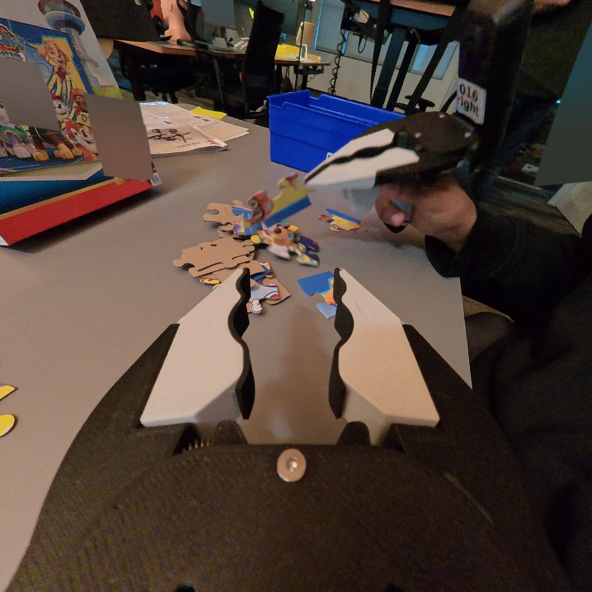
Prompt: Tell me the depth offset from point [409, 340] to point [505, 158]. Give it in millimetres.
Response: 1311 mm

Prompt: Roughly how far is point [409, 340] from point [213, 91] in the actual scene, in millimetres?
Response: 2756 mm

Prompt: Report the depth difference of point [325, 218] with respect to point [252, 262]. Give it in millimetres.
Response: 114 mm

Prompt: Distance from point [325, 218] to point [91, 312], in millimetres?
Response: 301 mm

